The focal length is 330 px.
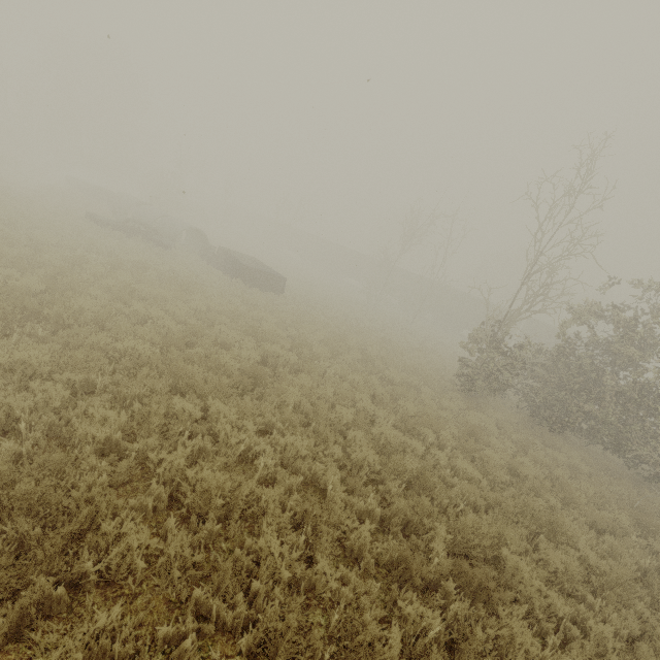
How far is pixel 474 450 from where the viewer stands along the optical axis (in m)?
9.12

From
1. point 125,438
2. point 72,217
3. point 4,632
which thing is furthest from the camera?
point 72,217

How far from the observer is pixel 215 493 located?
167 inches

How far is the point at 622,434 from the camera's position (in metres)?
11.8

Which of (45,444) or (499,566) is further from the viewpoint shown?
(499,566)

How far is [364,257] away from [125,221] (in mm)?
32612

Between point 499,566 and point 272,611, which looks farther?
point 499,566

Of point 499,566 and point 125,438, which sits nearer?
point 125,438

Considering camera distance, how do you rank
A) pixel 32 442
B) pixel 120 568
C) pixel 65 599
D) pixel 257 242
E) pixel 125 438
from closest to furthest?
pixel 65 599 → pixel 120 568 → pixel 32 442 → pixel 125 438 → pixel 257 242

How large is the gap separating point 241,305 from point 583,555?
503 inches

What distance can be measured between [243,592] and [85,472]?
7.62 feet

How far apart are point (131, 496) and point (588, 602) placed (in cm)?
745

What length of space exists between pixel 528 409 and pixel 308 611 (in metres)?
15.0

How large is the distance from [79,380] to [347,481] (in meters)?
4.94

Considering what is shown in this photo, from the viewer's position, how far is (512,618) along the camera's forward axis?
14.4ft

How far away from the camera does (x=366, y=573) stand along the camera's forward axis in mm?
4625

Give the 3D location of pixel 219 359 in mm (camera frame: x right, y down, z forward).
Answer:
(-2761, 732, 8219)

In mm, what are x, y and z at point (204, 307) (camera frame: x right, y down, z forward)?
(-4426, -783, 11656)

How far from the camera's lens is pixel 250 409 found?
6480mm

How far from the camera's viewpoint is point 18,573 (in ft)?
9.43

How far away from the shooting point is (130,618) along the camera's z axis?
3160mm

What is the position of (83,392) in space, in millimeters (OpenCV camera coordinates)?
(-4280, 1081, 5719)

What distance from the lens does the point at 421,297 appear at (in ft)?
96.0
